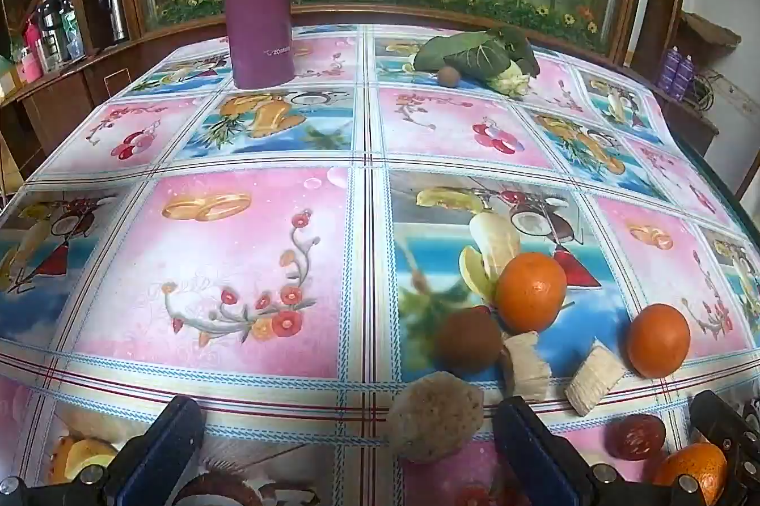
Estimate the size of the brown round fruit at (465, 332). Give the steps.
Physical span ≈ 2.2 cm
Endpoints: (461, 309), (473, 374)
Apparent span = √((473 − 461)² + (374 − 309)²) = 66 px
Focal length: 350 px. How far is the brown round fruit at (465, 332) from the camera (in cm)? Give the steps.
Distance from the camera = focal length × physical span / apparent span = 350 × 2.2 / 66 = 11.7 cm
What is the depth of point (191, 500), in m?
0.093
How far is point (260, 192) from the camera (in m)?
0.183
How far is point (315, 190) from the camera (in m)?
0.183
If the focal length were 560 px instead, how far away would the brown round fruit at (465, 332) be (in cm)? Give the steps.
Distance from the camera = focal length × physical span / apparent span = 560 × 2.2 / 66 = 18.7 cm
